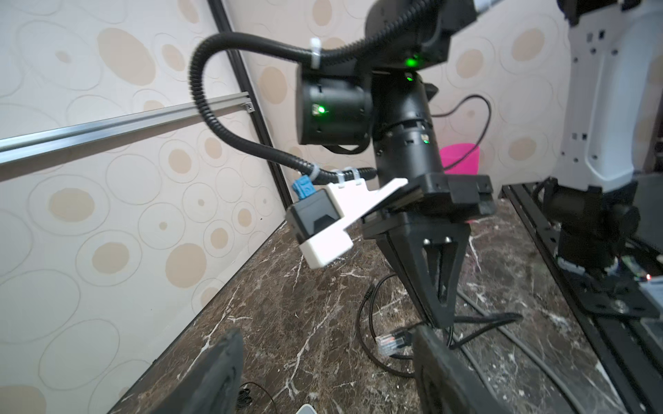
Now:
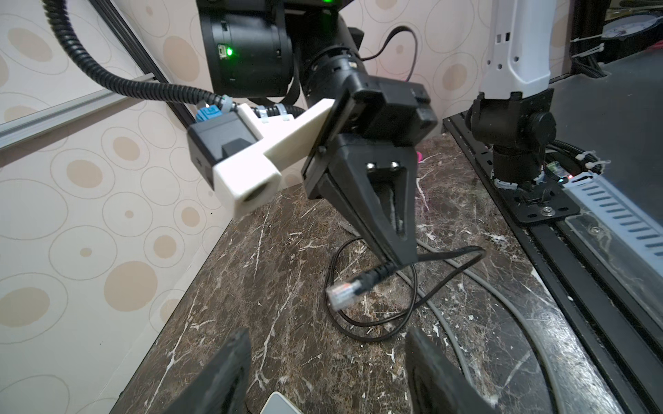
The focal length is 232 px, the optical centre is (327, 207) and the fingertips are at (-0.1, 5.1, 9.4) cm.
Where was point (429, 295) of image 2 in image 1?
[475, 356]
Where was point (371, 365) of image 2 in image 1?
[406, 410]
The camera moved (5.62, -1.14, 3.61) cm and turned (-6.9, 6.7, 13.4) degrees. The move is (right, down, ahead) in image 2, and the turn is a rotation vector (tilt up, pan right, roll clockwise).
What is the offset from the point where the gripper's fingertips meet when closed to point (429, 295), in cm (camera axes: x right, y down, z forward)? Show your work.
Match in image 1: (475, 356)
Lens distortion: small
Without the rotation = (475, 356) rotated by (6.9, -6.7, -13.4) degrees = (456, 281)
Disparity in x = 456 - 429 = 27 px
Pixels from centre = 456 - 327 = 129 px
Depth = (focal length × move right - pixels from centre × move ahead) / disparity = (232 × 5.62 - 129 × 3.61) / 27 = (1303.84 - 465.69) / 27 = 838.15 / 27 = 31.0 cm
Right of the camera ≈ 13.6 cm
Down from the camera ≈ 11.1 cm
From the fingertips = (right, down, depth) - fingertips = (13.6, 11.1, 31.0) - (-0.1, 5.1, 9.4) = (13.7, 6.0, 21.6) cm
Would the fingertips close on that exact spot? no
